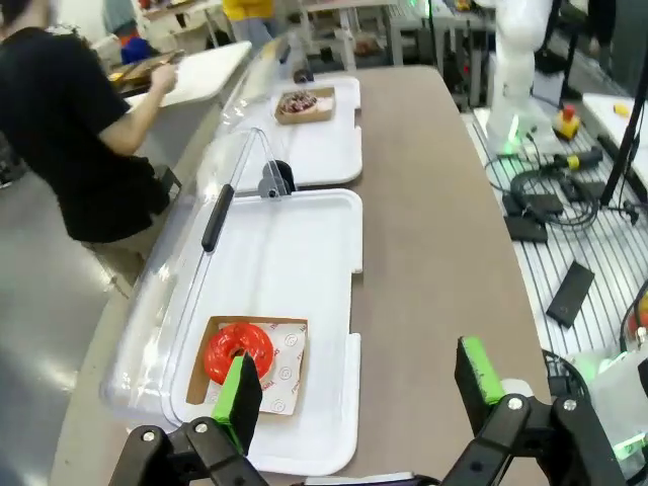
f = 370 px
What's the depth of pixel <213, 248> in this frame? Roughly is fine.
Pixel <213, 248> sits about 36 centimetres away.

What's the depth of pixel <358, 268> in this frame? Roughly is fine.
Pixel <358, 268> sits about 52 centimetres away.

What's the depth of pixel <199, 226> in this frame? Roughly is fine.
Pixel <199, 226> sits about 40 centimetres away.

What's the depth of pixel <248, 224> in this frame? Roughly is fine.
Pixel <248, 224> sits about 64 centimetres away.

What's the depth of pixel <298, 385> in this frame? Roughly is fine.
Pixel <298, 385> sits about 43 centimetres away.

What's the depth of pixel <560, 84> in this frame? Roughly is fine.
Pixel <560, 84> sits about 179 centimetres away.

